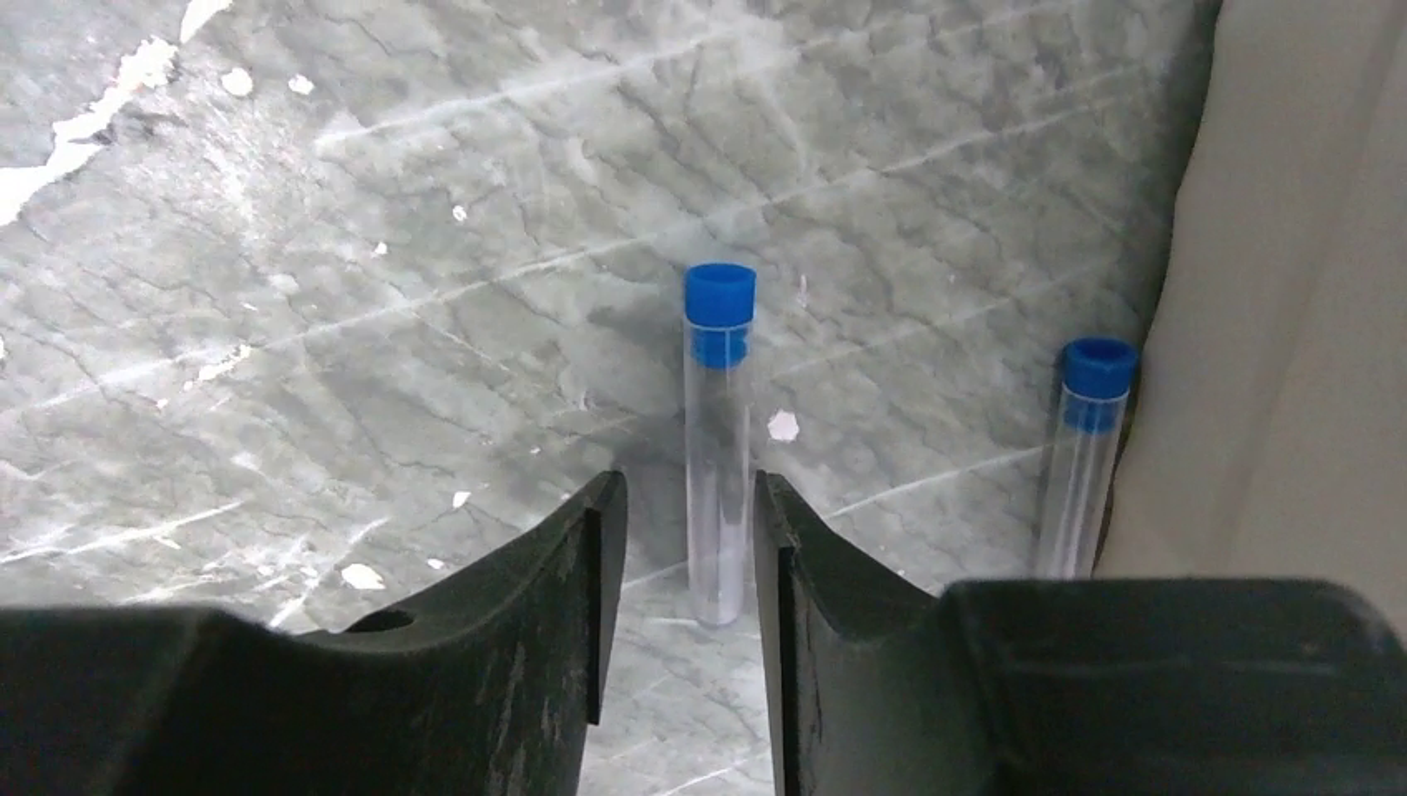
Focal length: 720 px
**Work out how far the beige bin at (1263, 468) is from the blue cap at (720, 282). No need to be exact. Tell me briefly.**
About 4 in.

**Is the blue cap at (720, 282) more than 0.95 in wide, edge to edge? Answer yes or no.**
no

